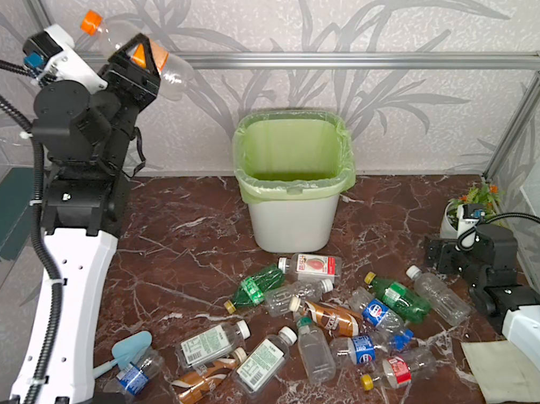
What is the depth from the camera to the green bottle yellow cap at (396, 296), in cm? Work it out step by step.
Physical span: about 17.1 cm
Edge pixels: (364, 276), (429, 316)
Span in the image = sqrt((429 - 364)^2 + (316 - 276)^2) = 76 px
Focal length: about 390 px
Depth = focal length * physical span / span in the image = 390 * 17.1 / 76 = 87.8 cm
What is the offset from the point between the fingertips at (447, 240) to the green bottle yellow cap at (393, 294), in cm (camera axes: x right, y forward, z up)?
-10.4, 5.1, -13.1
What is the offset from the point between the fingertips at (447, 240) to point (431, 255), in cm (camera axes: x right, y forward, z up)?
-6.2, -7.4, -2.6
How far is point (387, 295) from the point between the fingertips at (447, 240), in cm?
18.7
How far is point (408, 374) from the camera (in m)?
0.79
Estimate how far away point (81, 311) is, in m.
0.41
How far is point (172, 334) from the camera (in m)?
0.91
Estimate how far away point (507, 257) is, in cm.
63.6
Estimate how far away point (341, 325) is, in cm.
86.4
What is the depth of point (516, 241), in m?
0.63
